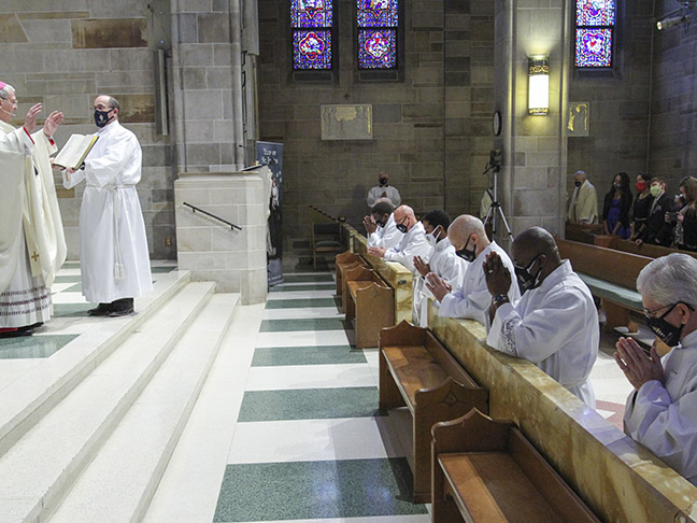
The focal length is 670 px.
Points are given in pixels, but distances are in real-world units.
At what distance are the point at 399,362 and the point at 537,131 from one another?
6.68 metres

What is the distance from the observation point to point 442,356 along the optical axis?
398 centimetres

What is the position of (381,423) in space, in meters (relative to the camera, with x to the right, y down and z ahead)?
(0.21, 1.05, 4.36)

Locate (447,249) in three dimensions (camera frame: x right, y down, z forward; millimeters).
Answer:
(807, -100, 5426)

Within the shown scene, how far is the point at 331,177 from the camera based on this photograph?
14109mm

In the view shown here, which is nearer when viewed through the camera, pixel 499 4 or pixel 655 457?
pixel 655 457

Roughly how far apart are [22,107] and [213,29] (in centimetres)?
312

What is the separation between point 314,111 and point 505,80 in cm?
508

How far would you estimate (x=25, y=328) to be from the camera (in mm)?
4774

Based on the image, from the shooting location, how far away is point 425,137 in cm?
1408

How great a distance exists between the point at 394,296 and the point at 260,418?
80.4 inches

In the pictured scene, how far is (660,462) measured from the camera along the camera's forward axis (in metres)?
1.85

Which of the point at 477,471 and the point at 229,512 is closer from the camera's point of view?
the point at 477,471

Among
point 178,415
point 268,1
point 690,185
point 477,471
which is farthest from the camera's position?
point 268,1

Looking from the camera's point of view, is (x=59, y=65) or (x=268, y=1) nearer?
(x=59, y=65)

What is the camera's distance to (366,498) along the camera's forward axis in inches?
131

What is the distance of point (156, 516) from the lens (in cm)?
313

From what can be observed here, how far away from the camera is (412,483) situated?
3.49 meters

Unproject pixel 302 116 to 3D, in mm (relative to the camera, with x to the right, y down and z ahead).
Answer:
(-945, -2997, 13914)

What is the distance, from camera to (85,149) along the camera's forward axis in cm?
507

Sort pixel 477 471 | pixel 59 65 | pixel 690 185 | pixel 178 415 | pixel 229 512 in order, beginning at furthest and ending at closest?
1. pixel 59 65
2. pixel 690 185
3. pixel 178 415
4. pixel 229 512
5. pixel 477 471

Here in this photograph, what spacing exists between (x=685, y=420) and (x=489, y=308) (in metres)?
1.47

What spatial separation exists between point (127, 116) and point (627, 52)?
10.1 m
